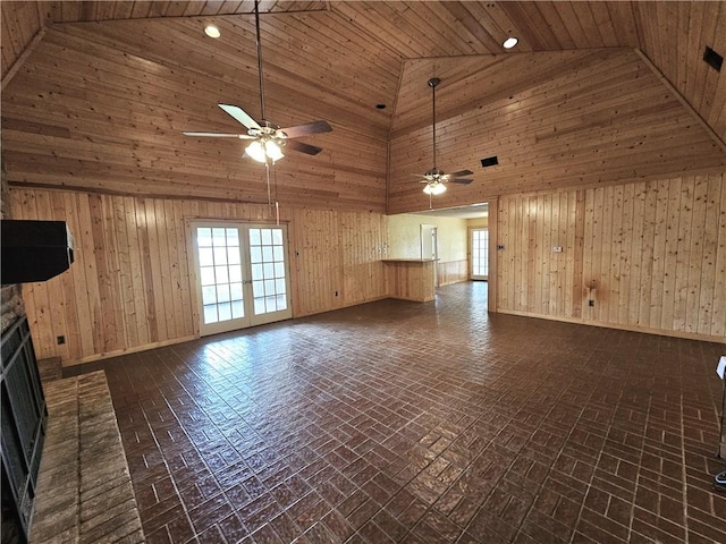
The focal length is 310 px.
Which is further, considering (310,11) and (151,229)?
(151,229)

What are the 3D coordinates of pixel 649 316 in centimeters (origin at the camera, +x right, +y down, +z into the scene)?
(456, 71, 492)

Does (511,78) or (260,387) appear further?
(511,78)

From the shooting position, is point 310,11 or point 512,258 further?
point 512,258

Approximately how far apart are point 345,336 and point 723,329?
5498mm

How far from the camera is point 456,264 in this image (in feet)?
35.9

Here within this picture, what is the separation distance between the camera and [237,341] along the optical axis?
16.9 ft

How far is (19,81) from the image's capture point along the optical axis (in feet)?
10.5

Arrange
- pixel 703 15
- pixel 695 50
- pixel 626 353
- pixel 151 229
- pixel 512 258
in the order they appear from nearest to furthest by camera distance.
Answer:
1. pixel 703 15
2. pixel 695 50
3. pixel 626 353
4. pixel 151 229
5. pixel 512 258

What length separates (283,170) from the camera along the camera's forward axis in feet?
19.2

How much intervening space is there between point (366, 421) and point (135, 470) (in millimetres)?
1735

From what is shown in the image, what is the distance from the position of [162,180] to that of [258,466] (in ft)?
14.6

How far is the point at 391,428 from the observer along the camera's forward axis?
8.53 ft

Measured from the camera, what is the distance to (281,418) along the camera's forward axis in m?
2.82

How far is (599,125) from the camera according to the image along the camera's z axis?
4574 millimetres

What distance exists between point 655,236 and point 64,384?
8.14 metres

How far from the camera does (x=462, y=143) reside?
594 centimetres

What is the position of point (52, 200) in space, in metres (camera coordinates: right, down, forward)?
(-4.11, -0.95, 4.09)

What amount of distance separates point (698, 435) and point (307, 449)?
3006 mm

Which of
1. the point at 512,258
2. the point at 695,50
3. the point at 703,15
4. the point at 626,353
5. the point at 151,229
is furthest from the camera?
the point at 512,258

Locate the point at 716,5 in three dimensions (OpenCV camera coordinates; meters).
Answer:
(2.44, -1.84, 2.13)

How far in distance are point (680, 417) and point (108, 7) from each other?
251 inches

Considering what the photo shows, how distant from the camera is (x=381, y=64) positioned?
4.41m
